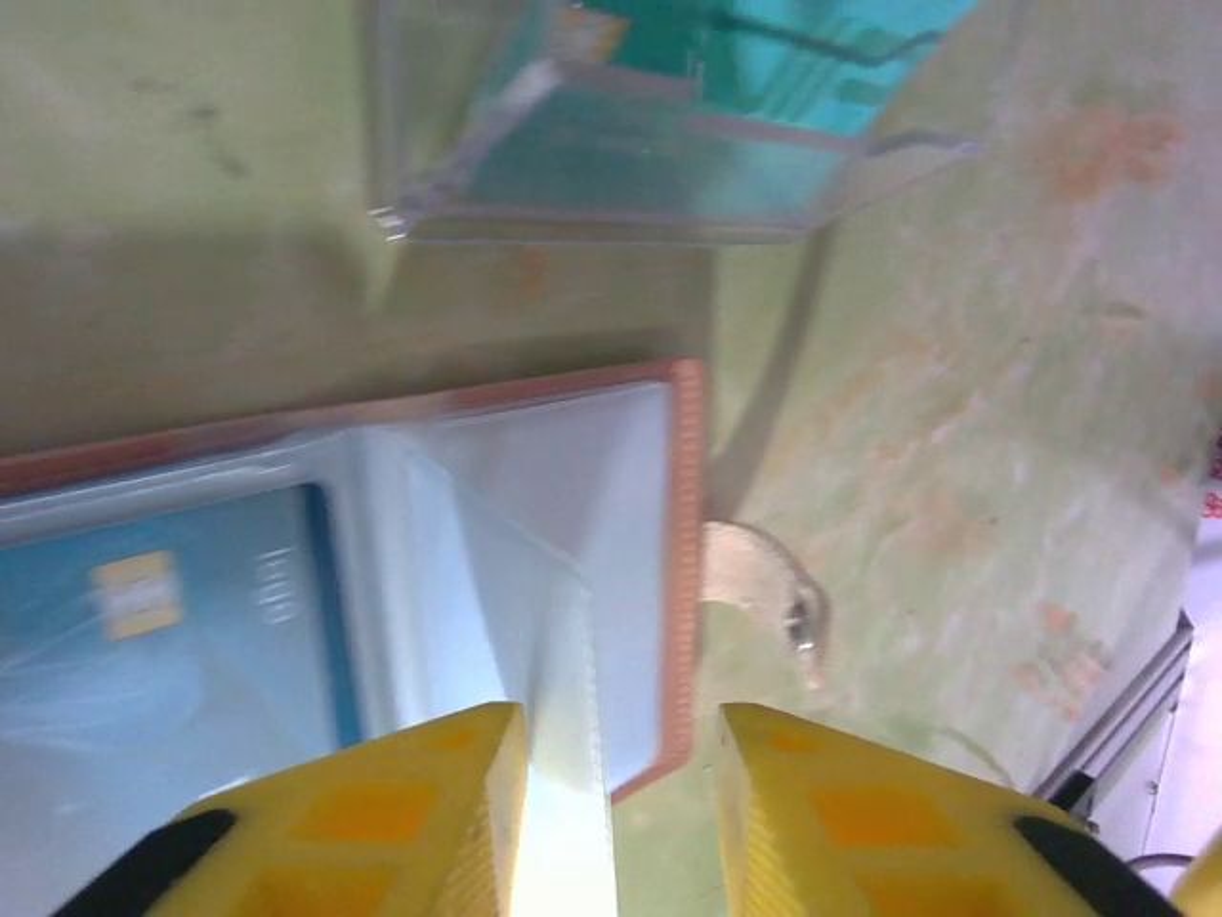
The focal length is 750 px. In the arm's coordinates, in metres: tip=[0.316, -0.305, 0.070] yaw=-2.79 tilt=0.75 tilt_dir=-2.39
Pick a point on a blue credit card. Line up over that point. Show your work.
Blue credit card: pixel (174, 612)
Spot straight below the gripper: (471, 597)
Error right in the picture ≈ -0.042 m
Error up in the picture ≈ 0.007 m
Picture right, in the arm's axes = (cos(yaw), sin(yaw)) = (cos(-2.79), sin(-2.79)) = (-0.939, -0.344)
Picture up, in the arm's axes = (-sin(yaw), cos(yaw)) = (0.344, -0.939)
Move = error right × picture right + error up × picture up = -0.042 × (-0.939, -0.344) + 0.007 × (0.344, -0.939) = (0.042, 0.008) m
Goal = tip + move = (0.316, -0.305) + (0.042, 0.008) = (0.358, -0.297) m
Length of the move = √(0.042² + 0.008²) = 0.043 m
Lined up to begin with (within 0.02 m)? 0.043 ≥ 0.02, so no
